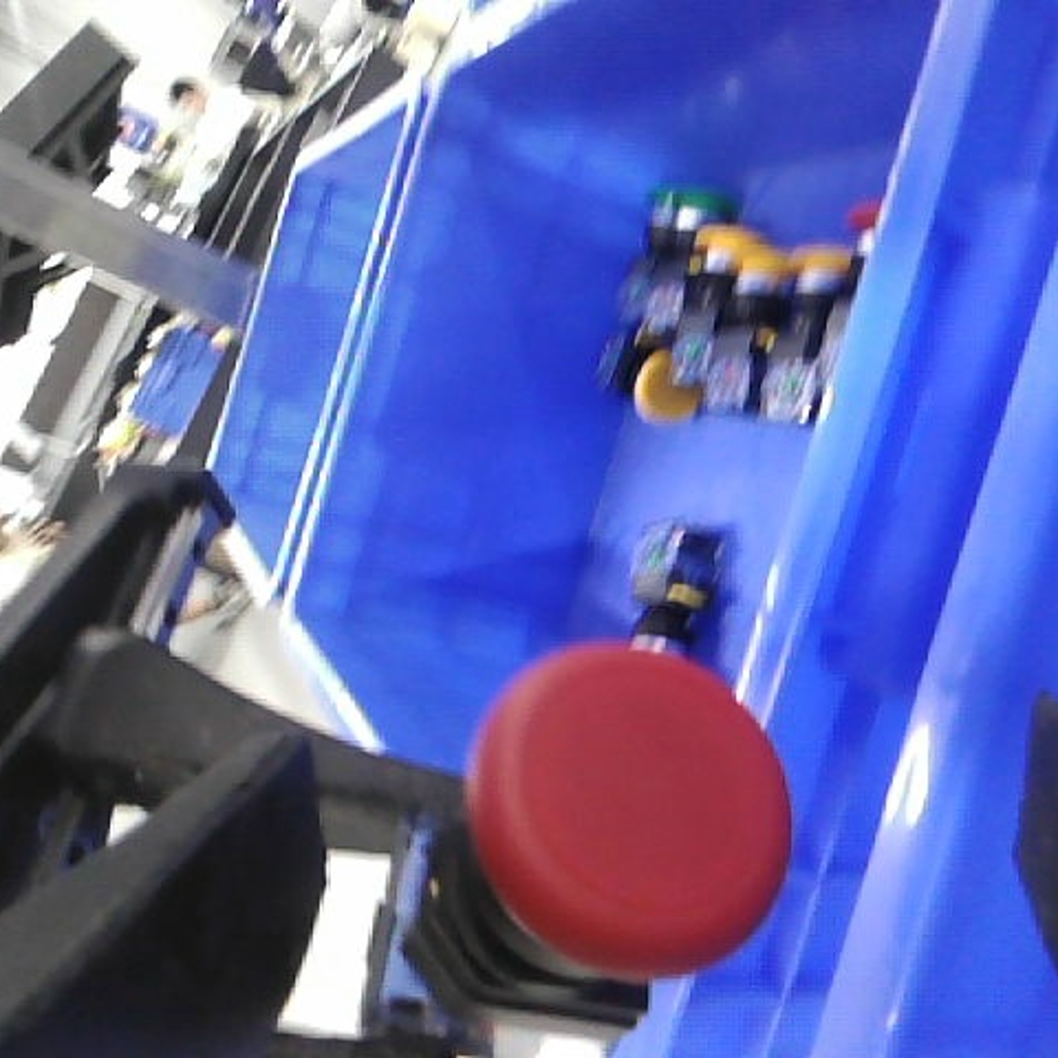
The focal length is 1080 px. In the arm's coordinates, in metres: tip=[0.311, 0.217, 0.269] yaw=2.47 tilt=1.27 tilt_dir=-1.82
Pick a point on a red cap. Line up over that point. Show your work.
Red cap: at (631, 807)
Where the gripper would land: (761, 826)
Gap right in the image ≈ -0.009 m
Gap up in the image ≈ 0.003 m
Image right, in the arm's axes = (cos(yaw), sin(yaw)) = (cos(2.47), sin(2.47)) = (-0.783, 0.622)
Image up, in the arm's axes = (-sin(yaw), cos(yaw)) = (-0.622, -0.783)
Move = gap right × image right + gap up × image up = -0.009 × (-0.783, 0.622) + 0.003 × (-0.622, -0.783) = (0.005, -0.008) m
Goal = tip + move = (0.311, 0.217) + (0.005, -0.008) = (0.316, 0.209) m
Distance to move = √(0.005² + (-0.008)²) = 0.009 m
Lined up already (within 0.02 m)? 0.009 < 0.02, so yes
